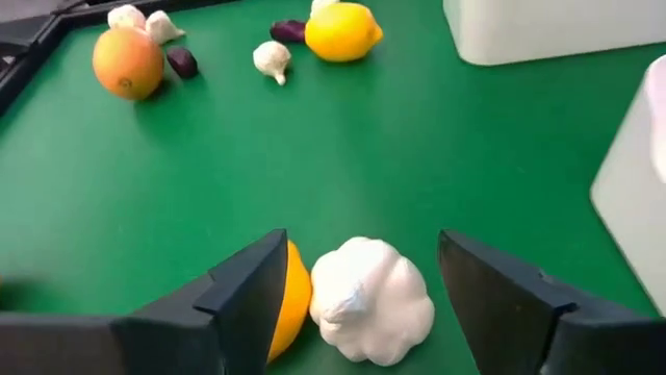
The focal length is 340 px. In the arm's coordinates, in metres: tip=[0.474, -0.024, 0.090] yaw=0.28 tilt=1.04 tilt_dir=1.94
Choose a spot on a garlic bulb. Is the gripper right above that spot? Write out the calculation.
Garlic bulb: at (372, 298)
Where the gripper would land: (375, 299)
Gap right in the image ≈ -0.002 m
Gap up in the image ≈ 0.001 m
Image right, in the arm's axes = (cos(yaw), sin(yaw)) = (cos(0.28), sin(0.28)) = (0.961, 0.276)
Image up, in the arm's axes = (-sin(yaw), cos(yaw)) = (-0.276, 0.961)
Move = gap right × image right + gap up × image up = -0.002 × (0.961, 0.276) + 0.001 × (-0.276, 0.961) = (-0.002, 0.000) m
New position = tip + move = (0.474, -0.024) + (-0.002, 0.000) = (0.472, -0.024) m
Length of the move = √((-0.002)² + 0.000²) = 0.002 m
Lined up (within 0.02 m)? 0.002 < 0.02, so yes
